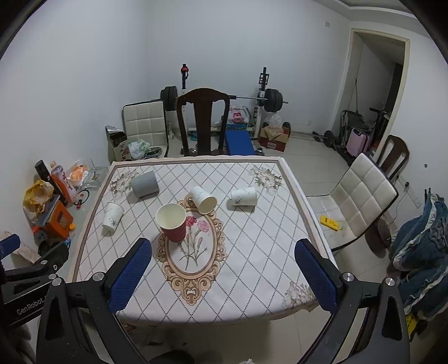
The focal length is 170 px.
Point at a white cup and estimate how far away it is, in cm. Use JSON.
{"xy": [206, 202], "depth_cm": 56.4}
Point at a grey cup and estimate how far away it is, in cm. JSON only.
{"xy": [143, 185], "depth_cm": 59.1}
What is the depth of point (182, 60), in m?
1.677
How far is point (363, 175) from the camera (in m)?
0.809
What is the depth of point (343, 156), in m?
2.372
